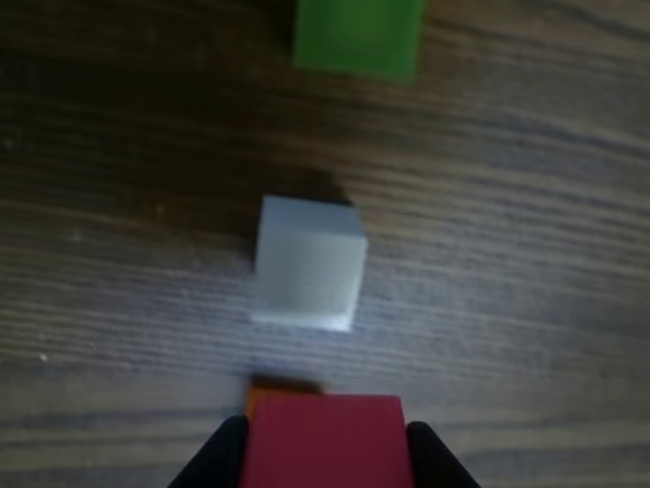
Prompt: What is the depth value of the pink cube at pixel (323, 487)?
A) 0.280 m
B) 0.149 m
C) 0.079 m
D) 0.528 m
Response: C)

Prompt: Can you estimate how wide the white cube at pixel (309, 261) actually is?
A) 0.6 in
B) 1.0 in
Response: B)

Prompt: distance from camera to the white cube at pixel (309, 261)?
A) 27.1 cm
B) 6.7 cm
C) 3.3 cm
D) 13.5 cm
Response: D)

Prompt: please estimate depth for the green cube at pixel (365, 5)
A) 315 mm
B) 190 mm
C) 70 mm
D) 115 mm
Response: D)

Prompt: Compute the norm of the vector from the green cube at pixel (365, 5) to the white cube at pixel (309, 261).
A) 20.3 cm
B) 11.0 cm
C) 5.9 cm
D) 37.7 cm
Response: C)

